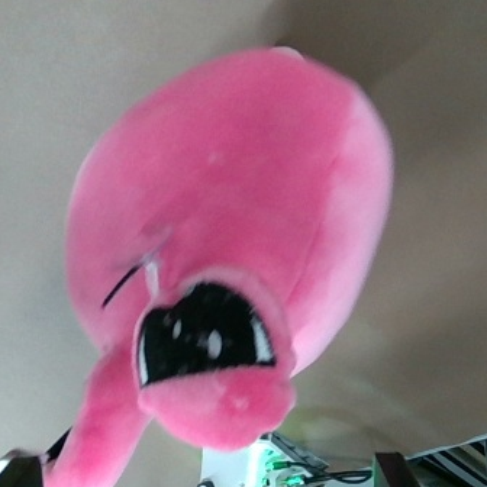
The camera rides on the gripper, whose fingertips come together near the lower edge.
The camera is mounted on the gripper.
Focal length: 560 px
1. how far to the pink toy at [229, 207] from gripper tips in each direction
Measure in m. Roughly is fine.
Right by 0.00 m; up by 0.07 m; forward by 0.08 m
